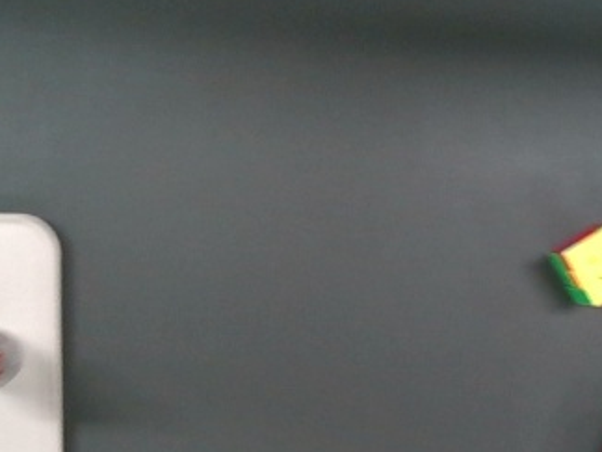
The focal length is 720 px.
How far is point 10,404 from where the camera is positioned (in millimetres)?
686

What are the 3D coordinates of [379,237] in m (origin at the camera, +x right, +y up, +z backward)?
(0.074, -0.011, -0.669)

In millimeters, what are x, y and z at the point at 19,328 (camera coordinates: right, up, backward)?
(-257, -96, -688)

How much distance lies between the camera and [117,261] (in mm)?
686

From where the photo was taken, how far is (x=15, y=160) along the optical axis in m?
0.695

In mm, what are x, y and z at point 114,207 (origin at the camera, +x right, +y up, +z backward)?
(-168, 15, -688)

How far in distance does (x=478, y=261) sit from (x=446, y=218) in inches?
1.97

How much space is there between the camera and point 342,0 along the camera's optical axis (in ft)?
2.228

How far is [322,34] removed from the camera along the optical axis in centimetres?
67.9

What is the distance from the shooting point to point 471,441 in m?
0.657

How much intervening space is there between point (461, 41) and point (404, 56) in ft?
0.181

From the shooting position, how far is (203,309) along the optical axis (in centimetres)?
67.9

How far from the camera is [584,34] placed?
66.2cm

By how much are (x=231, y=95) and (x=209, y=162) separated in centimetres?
6.4

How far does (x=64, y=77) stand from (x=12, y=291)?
20.0 cm

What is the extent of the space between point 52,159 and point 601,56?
1.688ft

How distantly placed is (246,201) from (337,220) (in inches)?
3.36

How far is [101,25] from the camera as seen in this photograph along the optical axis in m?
0.693
